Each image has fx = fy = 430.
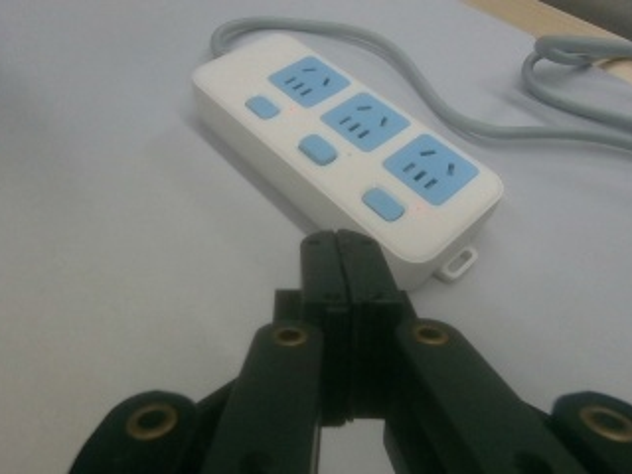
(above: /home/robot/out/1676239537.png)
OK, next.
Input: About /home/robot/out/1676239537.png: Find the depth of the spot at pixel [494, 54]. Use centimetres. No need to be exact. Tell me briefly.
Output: That's 31 centimeters.
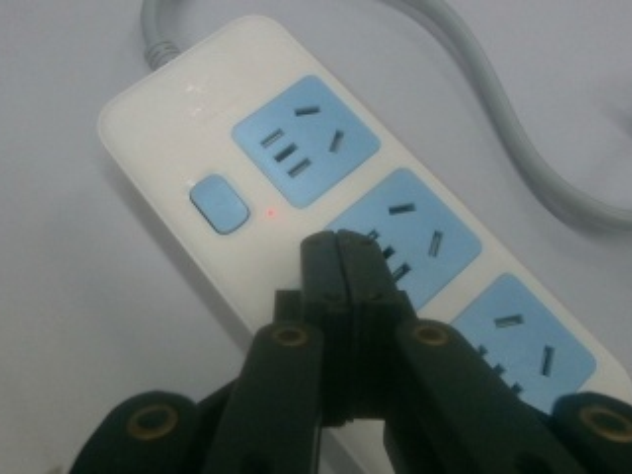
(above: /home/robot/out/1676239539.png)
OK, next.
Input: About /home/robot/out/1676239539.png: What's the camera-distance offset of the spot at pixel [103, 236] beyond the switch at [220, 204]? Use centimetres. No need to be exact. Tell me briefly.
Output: About 2 centimeters.
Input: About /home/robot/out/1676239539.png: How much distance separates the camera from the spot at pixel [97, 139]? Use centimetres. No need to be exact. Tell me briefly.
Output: Roughly 16 centimeters from the viewpoint.
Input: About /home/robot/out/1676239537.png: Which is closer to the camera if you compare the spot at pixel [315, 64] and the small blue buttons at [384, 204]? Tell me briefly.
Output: It's the small blue buttons at [384, 204].
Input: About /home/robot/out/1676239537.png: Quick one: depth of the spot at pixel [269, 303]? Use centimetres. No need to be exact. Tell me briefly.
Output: 19 centimeters from the camera.
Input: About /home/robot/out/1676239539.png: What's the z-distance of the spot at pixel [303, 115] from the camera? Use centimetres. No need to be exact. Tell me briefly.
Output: 13 centimeters from the camera.
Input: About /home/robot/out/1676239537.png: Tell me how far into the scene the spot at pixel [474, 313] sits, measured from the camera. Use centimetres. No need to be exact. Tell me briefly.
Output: 20 centimeters, roughly.
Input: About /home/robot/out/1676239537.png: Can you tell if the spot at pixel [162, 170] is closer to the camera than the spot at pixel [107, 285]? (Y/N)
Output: N
